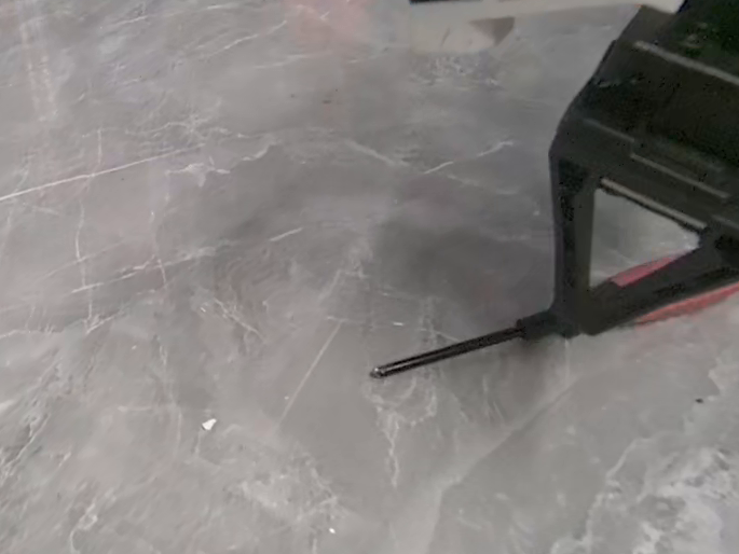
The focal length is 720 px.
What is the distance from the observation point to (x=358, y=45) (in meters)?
0.559

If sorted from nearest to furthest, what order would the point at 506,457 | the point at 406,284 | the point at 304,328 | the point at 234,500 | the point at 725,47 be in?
the point at 725,47
the point at 234,500
the point at 506,457
the point at 304,328
the point at 406,284

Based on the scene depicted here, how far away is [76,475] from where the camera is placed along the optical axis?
0.273 meters

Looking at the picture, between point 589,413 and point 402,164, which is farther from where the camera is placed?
point 402,164

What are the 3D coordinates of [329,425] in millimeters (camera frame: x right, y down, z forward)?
(-19, 56, 311)

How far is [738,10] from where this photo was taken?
0.245 metres

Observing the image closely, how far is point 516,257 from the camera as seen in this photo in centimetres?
39.8

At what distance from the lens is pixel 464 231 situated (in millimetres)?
410

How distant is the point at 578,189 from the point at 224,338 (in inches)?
6.13

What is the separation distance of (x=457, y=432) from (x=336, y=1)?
1.325 ft

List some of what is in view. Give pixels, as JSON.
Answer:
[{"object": "short red ribbed handle", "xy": [693, 303]}]

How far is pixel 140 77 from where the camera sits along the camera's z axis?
51.0cm

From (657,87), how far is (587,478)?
135 mm

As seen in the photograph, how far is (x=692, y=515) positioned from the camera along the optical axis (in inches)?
12.17

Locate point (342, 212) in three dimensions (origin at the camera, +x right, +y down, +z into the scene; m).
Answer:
(-0.018, -0.032, 0.414)

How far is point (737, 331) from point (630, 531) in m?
0.116

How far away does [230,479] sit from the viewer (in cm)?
28.5

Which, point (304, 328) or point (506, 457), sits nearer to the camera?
point (506, 457)
